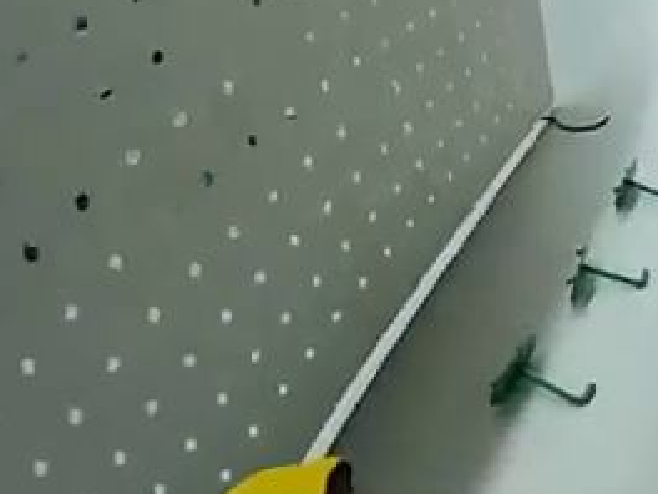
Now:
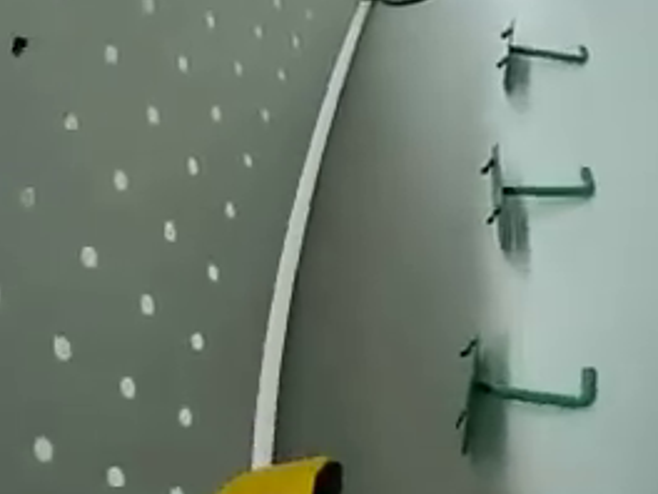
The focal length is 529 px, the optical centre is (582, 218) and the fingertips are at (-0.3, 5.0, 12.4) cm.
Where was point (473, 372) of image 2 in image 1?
[517, 359]
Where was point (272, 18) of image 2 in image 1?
[443, 98]
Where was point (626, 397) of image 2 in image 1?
[619, 408]
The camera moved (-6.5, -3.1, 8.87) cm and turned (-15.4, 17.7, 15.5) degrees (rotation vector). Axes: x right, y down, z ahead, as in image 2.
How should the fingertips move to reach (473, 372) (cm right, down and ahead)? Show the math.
In image 1: (517, 359)
Lens distortion: small
Without the rotation = (517, 359) rotated by (15.4, -17.7, -15.5) degrees = (370, 255)
Disparity in y = 255 − 372 = -117 px
Pixels from centre = 255 − 218 = 37 px
Depth = (focal length × move down − pixels from centre × move ahead) ÷ disparity = (529 × (-3.1) − 37 × 8.87) ÷ (-117) = (-1639.9 − 328.19) ÷ (-117) = -1968.09 ÷ (-117) = 16.8 cm
Right of the camera ≈ -3.6 cm
Down from the camera ≈ 5.1 cm
Offset = (right, down, depth) − fingertips = (-3.6, 5.1, 16.8) − (-0.3, 5.0, 12.4) = (-3.3, 0.1, 4.4) cm
Would closing now pinch that exact spot? no
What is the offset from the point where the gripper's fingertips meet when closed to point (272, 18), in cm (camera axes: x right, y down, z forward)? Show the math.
In image 1: (443, 98)
Lens distortion: too large to triangulate
Estimated depth ≈ 19.9 cm
Right of the camera ≈ -14.2 cm
Down from the camera ≈ -9.1 cm
Offset = (right, down, depth) − fingertips = (-14.2, -9.1, 19.9) − (-0.3, 5.0, 12.4) = (-13.9, -14.1, 7.5) cm
Would closing now pinch that exact spot? no
